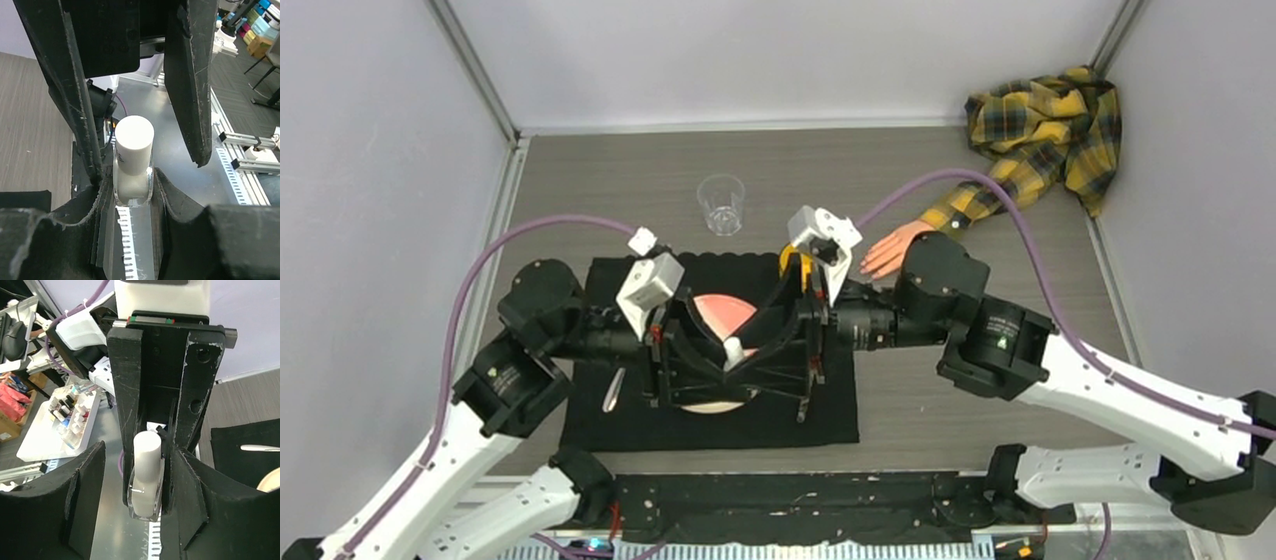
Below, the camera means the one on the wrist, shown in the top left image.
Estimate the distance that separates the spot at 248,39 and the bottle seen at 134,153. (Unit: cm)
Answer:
About 480.6 centimeters.
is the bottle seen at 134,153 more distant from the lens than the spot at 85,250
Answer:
Yes.
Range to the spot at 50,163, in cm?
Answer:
About 51.5 centimeters.
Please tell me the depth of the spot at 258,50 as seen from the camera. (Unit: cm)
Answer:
About 391.1 centimeters.
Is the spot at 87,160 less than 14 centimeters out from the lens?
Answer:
Yes.
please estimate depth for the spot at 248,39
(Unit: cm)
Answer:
About 409.3 centimeters.
